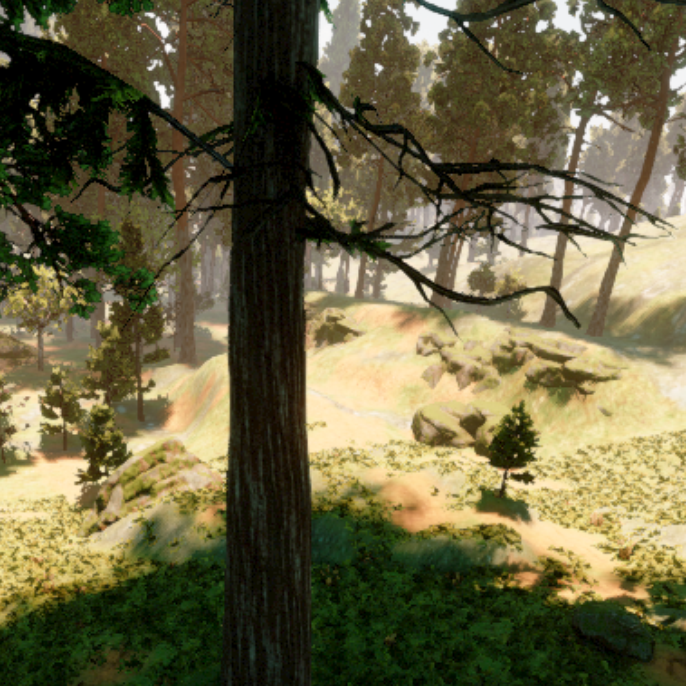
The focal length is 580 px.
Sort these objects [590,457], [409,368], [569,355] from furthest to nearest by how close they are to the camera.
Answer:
[409,368] > [569,355] > [590,457]

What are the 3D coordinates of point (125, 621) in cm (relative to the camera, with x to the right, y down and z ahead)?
(-666, 857, 1648)

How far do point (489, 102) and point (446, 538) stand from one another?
137 ft

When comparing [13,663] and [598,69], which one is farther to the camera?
[598,69]

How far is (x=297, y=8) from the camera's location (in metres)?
9.57

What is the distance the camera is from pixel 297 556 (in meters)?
10.7

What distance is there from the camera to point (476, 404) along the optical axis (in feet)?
133

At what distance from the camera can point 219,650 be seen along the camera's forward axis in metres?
14.6

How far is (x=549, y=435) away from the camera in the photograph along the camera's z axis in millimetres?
38587

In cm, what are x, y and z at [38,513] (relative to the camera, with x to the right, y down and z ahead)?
(-1769, 997, 3188)

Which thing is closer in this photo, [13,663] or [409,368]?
[13,663]

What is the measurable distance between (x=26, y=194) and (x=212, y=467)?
86.3 feet

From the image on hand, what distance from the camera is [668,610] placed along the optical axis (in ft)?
49.1

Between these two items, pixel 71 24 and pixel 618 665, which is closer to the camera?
pixel 618 665

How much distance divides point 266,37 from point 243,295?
390 centimetres

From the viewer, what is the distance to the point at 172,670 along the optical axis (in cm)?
1394

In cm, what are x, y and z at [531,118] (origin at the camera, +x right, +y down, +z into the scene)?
(1578, -1844, 5282)

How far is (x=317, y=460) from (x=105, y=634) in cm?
1188

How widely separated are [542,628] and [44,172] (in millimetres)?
16190

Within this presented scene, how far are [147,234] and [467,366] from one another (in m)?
41.7

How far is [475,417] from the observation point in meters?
39.9

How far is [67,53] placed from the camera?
31.2ft

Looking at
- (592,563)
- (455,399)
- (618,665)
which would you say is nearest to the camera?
(618,665)
